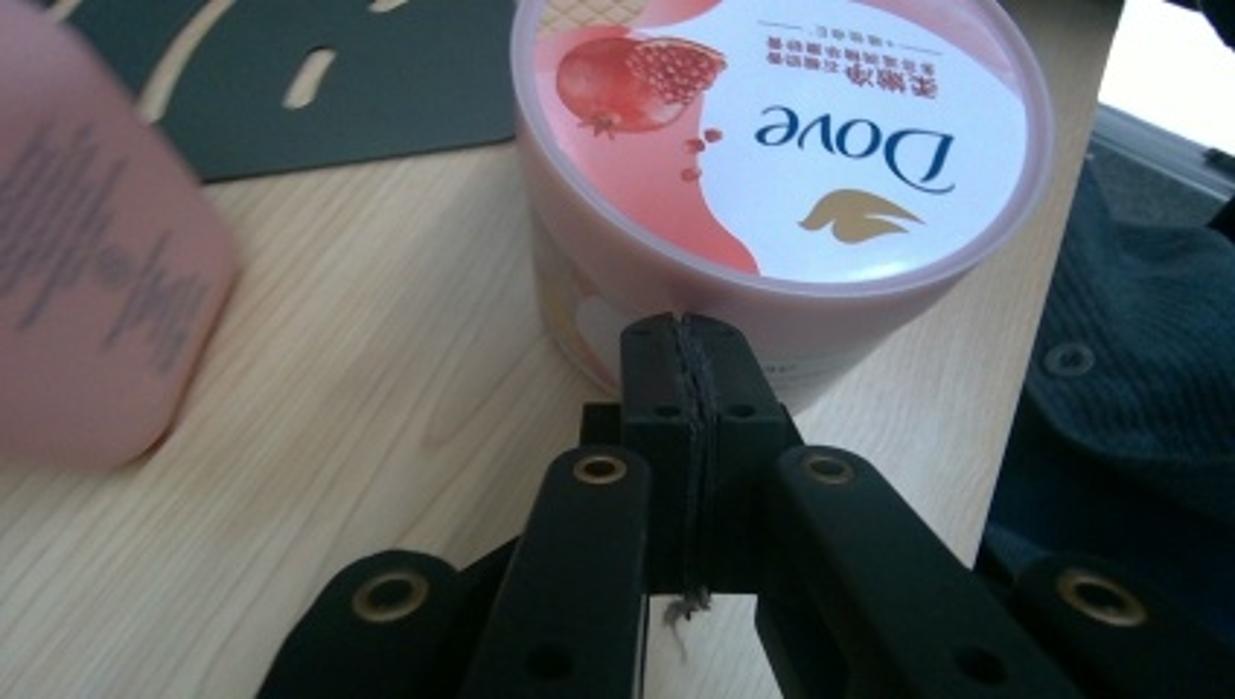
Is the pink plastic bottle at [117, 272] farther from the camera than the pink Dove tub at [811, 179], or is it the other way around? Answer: The pink plastic bottle.
